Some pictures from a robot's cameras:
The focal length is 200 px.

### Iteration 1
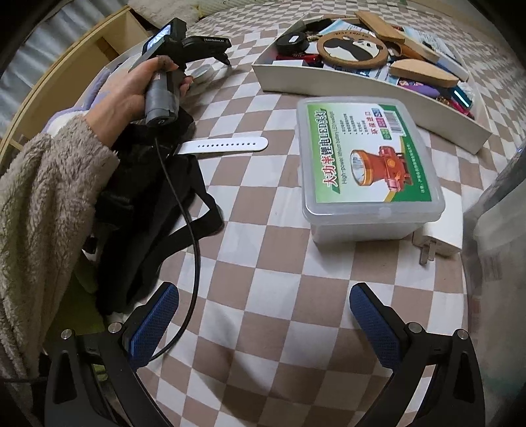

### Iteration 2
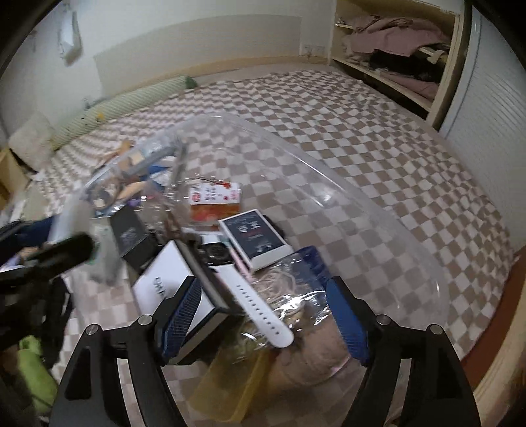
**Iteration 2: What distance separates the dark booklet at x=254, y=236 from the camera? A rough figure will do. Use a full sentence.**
The camera is separated from the dark booklet at x=254, y=236 by 26 centimeters.

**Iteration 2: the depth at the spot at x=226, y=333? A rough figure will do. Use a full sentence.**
Looking through the camera, the spot at x=226, y=333 is about 18 centimeters away.

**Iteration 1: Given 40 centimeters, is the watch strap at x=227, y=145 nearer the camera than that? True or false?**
True.

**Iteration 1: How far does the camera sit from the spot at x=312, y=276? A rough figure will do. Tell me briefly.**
The spot at x=312, y=276 is at a depth of 15 centimeters.

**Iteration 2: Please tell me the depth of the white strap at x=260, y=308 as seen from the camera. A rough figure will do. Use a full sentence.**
Looking through the camera, the white strap at x=260, y=308 is about 18 centimeters away.

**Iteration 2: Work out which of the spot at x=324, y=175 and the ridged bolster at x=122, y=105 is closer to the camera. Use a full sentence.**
Measured from the camera, the closer of the spot at x=324, y=175 and the ridged bolster at x=122, y=105 is the spot at x=324, y=175.

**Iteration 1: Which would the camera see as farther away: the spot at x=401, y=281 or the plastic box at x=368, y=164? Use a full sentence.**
Comparing the plastic box at x=368, y=164 and the spot at x=401, y=281, the more distant object is the spot at x=401, y=281.

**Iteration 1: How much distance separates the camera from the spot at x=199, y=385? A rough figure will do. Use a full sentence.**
In camera coordinates, the spot at x=199, y=385 has a depth of 15 centimeters.

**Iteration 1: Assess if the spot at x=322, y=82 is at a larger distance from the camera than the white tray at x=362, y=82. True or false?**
True.

